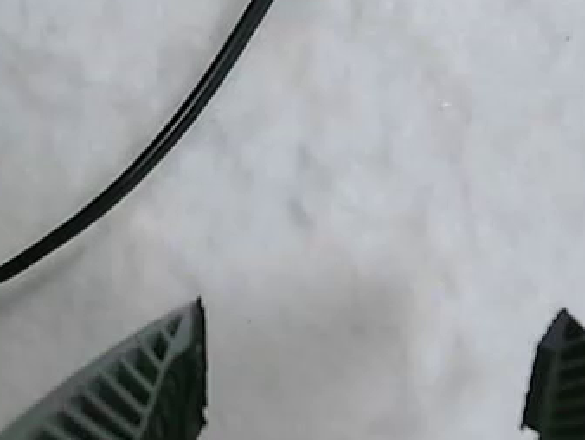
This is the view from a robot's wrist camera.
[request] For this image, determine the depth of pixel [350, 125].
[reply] Roughly 6.3 inches
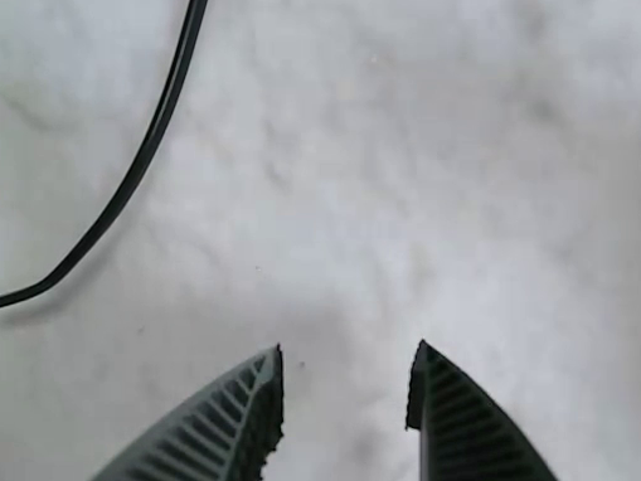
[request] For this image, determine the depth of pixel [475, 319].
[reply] Roughly 5.4 inches
